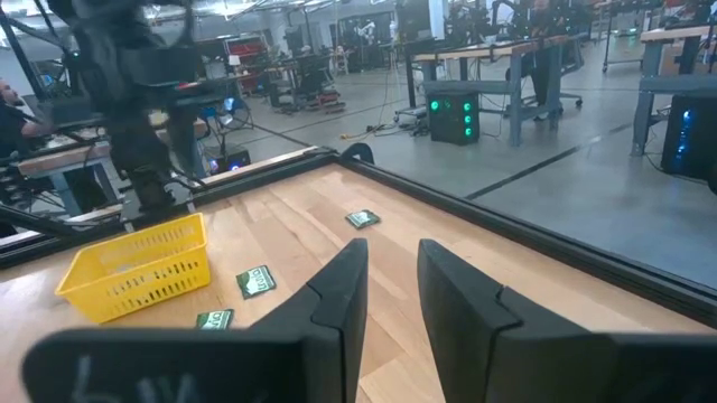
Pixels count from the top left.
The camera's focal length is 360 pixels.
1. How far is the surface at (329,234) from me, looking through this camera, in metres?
I'd estimate 0.515 m.
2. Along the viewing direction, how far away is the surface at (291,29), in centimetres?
I'd estimate 410.4 cm.
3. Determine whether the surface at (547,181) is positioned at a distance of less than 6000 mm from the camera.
Yes
